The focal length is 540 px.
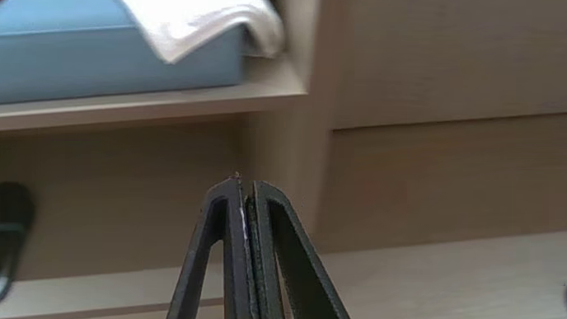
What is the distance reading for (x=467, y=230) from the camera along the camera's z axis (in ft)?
3.656

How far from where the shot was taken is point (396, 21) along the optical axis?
4.024ft

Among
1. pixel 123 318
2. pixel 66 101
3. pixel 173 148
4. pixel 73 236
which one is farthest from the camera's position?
pixel 173 148

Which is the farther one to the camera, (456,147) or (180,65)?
(456,147)

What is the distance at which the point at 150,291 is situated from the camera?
82.4 cm

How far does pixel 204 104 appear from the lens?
24.40 inches

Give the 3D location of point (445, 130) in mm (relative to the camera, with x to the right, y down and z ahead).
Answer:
(380, -65, 1378)

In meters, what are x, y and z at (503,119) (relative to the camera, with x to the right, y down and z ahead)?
(0.531, -0.091, 1.433)

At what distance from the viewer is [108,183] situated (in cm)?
101.6

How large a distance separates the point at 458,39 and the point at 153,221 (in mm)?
792

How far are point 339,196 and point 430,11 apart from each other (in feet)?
1.431

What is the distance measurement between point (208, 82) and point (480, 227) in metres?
0.719

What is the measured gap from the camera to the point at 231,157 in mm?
1105

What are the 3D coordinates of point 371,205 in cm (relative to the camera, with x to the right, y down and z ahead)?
(17.6, 9.7, 114.8)

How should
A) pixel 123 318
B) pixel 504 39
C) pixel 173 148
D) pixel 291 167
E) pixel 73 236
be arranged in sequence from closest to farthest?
pixel 291 167, pixel 123 318, pixel 73 236, pixel 173 148, pixel 504 39

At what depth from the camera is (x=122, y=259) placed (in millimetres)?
870

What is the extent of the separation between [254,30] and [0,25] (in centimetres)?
27.5

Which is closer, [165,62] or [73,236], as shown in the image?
[165,62]

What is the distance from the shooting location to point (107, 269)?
0.848 metres

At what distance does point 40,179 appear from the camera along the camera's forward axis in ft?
3.298

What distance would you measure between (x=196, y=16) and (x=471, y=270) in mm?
719

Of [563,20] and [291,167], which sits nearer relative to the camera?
[291,167]

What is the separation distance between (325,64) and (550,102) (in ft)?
3.363
